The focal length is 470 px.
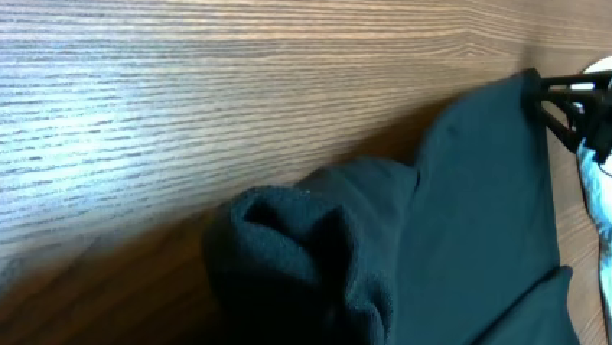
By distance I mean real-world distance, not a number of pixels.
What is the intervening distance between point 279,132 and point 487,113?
228 millimetres

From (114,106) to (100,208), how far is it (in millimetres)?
50

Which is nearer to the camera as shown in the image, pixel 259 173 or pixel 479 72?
pixel 259 173

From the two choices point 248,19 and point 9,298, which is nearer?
point 9,298

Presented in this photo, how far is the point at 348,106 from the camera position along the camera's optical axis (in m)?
0.336

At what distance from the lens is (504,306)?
1.419 feet

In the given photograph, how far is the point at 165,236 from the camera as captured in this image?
0.250 metres

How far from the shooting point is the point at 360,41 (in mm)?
349

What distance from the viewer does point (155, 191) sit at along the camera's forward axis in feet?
0.818

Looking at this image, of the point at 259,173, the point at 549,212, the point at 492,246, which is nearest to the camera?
the point at 259,173

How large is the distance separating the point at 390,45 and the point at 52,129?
24.2 centimetres

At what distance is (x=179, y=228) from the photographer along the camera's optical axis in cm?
25.5

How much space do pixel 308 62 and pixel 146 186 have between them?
0.438ft

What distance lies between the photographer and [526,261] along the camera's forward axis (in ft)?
1.526

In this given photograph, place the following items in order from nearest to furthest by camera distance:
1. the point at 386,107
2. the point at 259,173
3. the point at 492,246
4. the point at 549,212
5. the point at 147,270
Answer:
the point at 147,270
the point at 259,173
the point at 386,107
the point at 492,246
the point at 549,212

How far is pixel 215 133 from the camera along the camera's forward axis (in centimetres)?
27.3

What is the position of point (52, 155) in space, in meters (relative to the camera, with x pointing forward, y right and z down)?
(0.224, -0.111, -0.007)

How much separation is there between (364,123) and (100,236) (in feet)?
0.627

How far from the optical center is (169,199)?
25.3 cm

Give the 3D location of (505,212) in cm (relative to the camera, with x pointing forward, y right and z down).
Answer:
(44.6, 20.0, 4.0)

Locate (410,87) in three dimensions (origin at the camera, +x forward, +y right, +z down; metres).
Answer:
(0.380, 0.086, -0.069)

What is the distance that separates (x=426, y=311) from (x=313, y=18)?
0.234 meters

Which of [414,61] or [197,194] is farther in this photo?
[414,61]
